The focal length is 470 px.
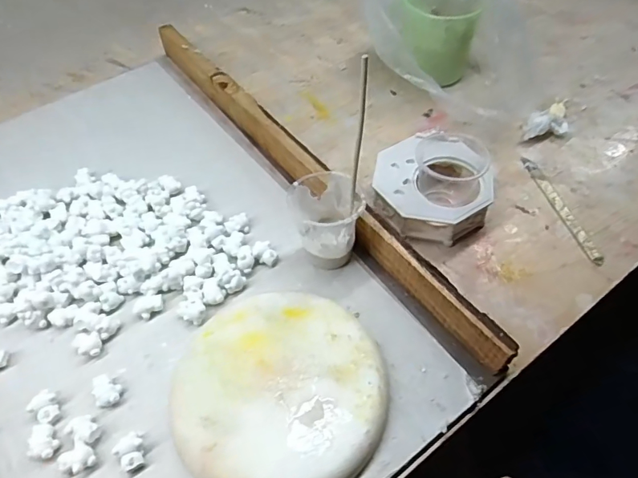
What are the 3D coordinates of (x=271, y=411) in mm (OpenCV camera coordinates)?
(-35, 129, 347)

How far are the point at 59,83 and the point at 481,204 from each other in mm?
585

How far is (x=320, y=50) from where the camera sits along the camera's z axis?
2.174 feet

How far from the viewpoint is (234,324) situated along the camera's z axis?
1.266 ft

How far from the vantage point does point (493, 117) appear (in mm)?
534

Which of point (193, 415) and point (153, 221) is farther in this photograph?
point (153, 221)

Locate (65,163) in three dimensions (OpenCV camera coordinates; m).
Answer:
(-0.295, -0.088, 0.543)

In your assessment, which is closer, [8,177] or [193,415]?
[193,415]

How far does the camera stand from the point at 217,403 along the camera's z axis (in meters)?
0.351

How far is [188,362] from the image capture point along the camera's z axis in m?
0.372

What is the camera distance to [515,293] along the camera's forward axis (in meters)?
0.427

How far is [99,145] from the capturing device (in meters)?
0.559

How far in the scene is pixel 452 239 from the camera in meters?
0.453

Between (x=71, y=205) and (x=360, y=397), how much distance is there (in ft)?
1.160

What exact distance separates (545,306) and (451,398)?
0.128m

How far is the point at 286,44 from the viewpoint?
0.679 meters

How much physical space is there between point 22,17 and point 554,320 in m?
0.887

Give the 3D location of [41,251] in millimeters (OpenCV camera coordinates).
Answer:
(-259, 12, 435)

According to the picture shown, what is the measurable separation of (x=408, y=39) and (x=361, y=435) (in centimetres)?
43.0

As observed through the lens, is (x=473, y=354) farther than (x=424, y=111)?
No

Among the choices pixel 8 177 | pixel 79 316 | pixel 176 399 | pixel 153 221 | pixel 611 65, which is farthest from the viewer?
pixel 611 65

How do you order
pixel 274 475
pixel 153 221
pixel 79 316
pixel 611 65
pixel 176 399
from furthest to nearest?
pixel 611 65
pixel 153 221
pixel 79 316
pixel 176 399
pixel 274 475

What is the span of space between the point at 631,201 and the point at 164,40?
23.68 inches
